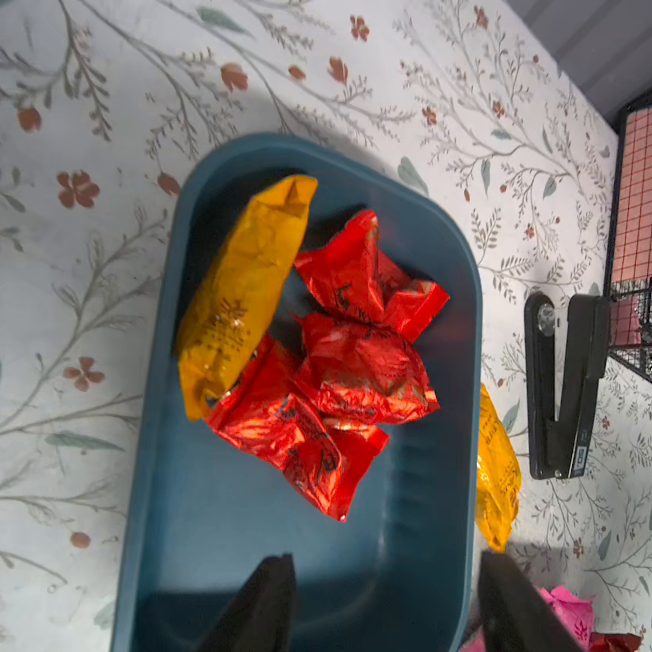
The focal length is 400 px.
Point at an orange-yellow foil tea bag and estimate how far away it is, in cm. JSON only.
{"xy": [227, 318], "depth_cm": 15.6}
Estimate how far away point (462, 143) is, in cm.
33.0
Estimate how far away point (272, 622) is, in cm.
7.9
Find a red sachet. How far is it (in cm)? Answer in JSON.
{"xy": [364, 377], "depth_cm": 20.5}
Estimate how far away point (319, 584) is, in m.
0.231
